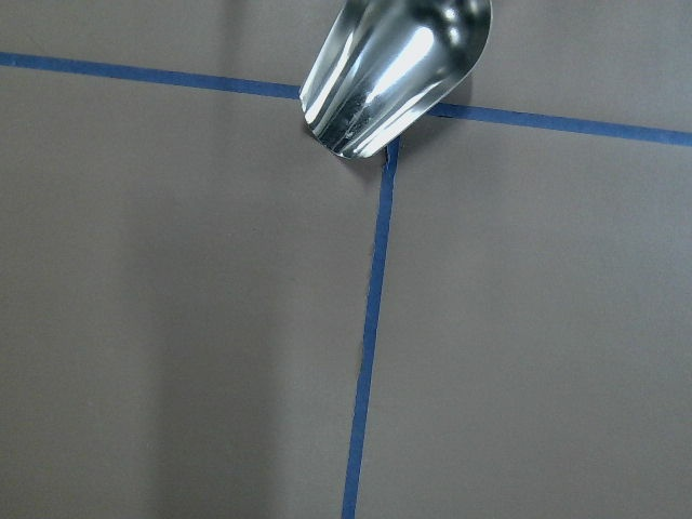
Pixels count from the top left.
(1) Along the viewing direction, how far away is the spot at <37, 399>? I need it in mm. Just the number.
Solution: 372
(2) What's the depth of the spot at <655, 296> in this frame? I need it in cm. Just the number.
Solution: 37.1
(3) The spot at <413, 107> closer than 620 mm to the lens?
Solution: Yes.
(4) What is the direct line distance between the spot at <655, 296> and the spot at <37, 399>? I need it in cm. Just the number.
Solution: 46.7
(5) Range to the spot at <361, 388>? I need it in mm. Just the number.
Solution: 372
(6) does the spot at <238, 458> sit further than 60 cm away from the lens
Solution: No.
